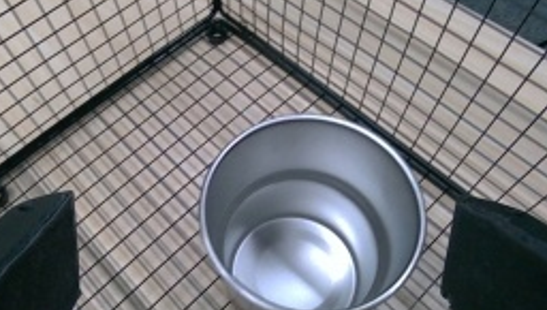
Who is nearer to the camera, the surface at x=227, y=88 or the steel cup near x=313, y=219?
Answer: The steel cup near x=313, y=219
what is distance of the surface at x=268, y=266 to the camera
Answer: 235 mm
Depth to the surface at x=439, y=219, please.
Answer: 262 mm
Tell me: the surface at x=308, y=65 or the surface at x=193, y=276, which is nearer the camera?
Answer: The surface at x=193, y=276
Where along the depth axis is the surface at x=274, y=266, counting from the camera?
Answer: 235 mm
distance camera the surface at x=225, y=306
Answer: 233 mm
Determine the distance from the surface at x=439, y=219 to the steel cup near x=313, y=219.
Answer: 73 mm
